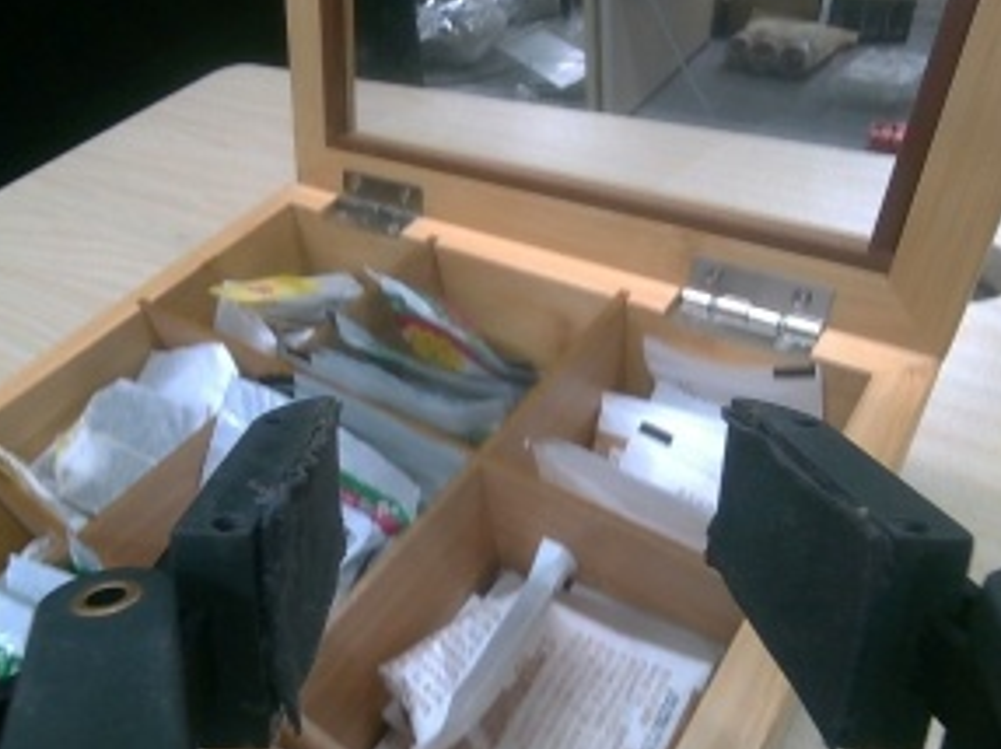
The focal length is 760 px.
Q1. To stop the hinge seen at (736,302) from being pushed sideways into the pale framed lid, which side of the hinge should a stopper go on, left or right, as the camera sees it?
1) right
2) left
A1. 2)

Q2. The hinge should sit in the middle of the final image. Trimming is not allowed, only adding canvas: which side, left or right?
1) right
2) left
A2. 1)

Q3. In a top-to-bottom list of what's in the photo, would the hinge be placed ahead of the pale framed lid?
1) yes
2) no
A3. 2)

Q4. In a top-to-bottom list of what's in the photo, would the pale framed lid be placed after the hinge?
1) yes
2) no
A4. 2)

